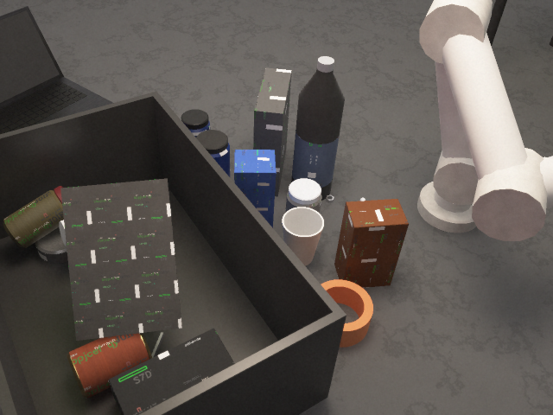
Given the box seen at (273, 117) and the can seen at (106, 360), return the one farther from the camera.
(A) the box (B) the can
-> A
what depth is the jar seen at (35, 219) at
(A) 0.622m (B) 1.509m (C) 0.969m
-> C
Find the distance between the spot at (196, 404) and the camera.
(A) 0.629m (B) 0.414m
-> A
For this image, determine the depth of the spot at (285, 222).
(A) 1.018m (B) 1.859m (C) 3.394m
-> A
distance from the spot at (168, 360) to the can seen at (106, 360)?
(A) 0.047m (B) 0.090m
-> B
